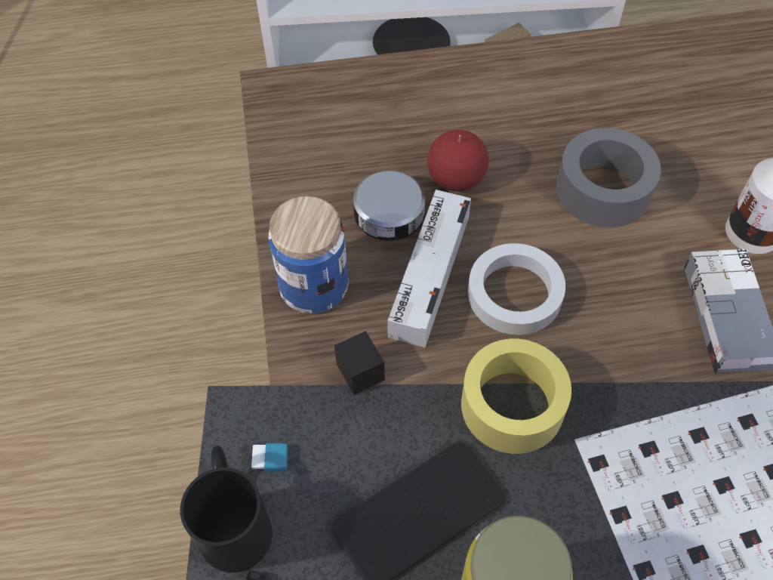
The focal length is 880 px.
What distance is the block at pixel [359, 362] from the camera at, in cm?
91
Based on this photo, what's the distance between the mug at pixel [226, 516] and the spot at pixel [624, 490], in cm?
40
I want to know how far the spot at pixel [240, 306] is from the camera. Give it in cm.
201
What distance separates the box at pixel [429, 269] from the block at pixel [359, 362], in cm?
14
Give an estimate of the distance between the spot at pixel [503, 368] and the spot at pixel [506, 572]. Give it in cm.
27
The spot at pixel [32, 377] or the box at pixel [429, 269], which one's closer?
box at pixel [429, 269]
